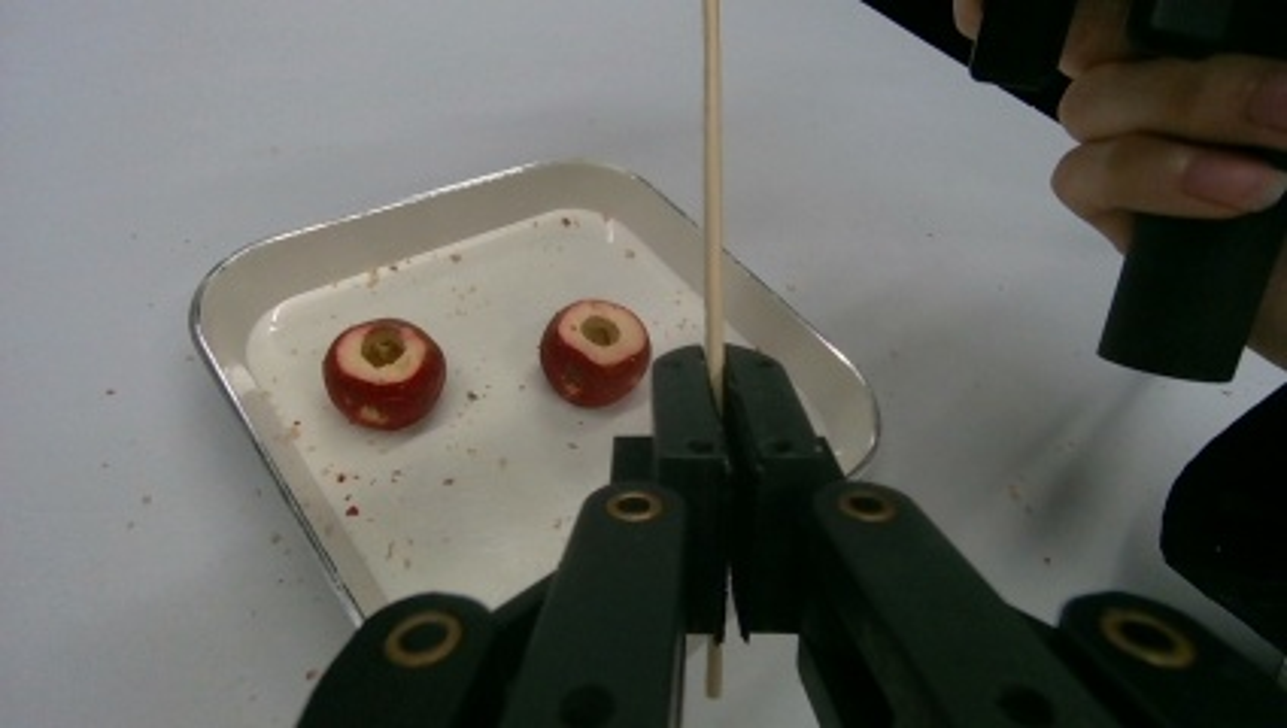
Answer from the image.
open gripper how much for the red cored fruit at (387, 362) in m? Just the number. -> 0.029
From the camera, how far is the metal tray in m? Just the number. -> 0.161
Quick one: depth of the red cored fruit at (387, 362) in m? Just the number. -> 0.169
